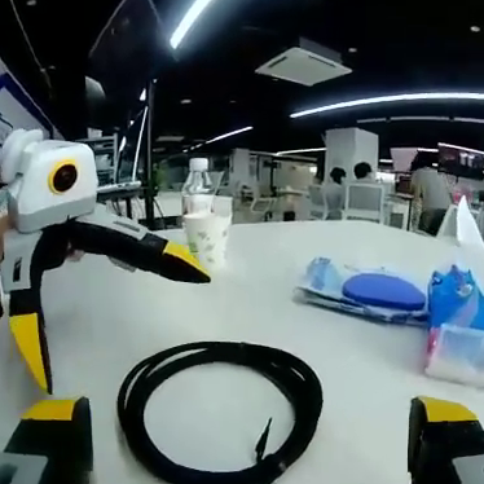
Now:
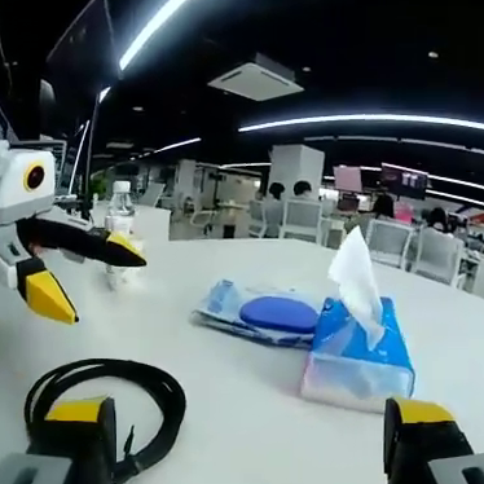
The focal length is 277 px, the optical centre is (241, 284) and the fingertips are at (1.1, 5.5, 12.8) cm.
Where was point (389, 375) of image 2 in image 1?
out of view
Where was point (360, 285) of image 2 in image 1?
[476, 256]
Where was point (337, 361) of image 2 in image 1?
[464, 333]
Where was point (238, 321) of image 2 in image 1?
[345, 298]
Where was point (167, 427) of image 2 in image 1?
[304, 421]
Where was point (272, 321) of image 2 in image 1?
[379, 298]
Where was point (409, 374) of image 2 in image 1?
out of view
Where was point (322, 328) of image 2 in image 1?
[436, 302]
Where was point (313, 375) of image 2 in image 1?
[442, 349]
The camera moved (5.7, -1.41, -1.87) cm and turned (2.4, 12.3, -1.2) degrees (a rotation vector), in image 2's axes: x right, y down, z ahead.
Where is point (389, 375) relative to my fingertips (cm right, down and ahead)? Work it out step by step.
Match in image 1: out of view, so can't triangulate
Depth: about 19.8 cm
Right of the camera: about 12.3 cm
Down from the camera: about 7.6 cm
Offset = (right, down, depth) - fingertips = (12.3, 7.6, 19.8) - (1.1, 5.5, 12.8) = (11.2, 2.1, 7.0) cm
Would closing now pinch that exact spot? no
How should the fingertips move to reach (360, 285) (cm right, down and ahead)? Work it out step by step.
Match in image 1: (476, 256)
Lens distortion: too large to triangulate
Depth: about 22.6 cm
Right of the camera: about 10.4 cm
Down from the camera: about 0.1 cm
Offset = (right, down, depth) - fingertips = (10.4, 0.1, 22.6) - (1.1, 5.5, 12.8) = (9.3, -5.4, 9.8) cm
Would closing now pinch that exact spot? no
